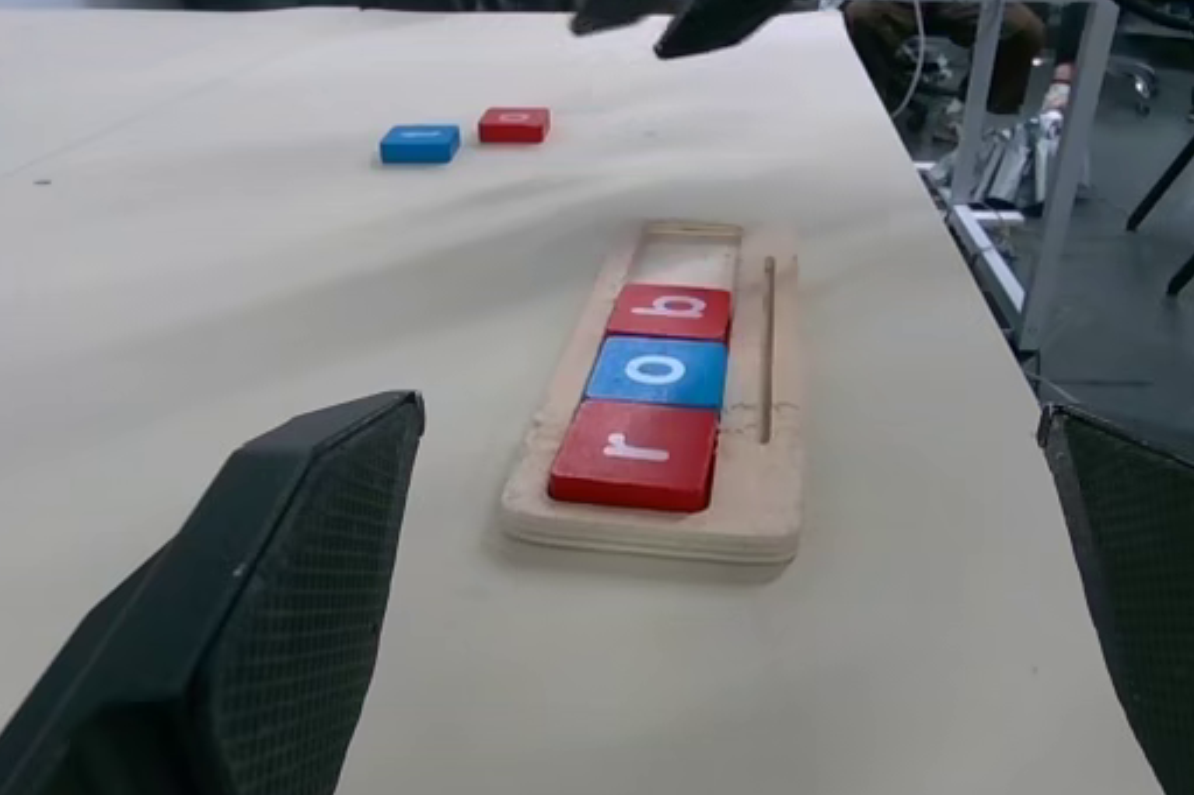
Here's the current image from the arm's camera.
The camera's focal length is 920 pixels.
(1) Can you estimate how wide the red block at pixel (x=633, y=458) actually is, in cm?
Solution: It's about 3.0 cm across.
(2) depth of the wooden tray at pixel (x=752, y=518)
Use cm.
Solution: Maybe 17.3 cm.
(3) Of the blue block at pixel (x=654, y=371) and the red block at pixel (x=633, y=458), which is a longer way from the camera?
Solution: The blue block lies farther out.
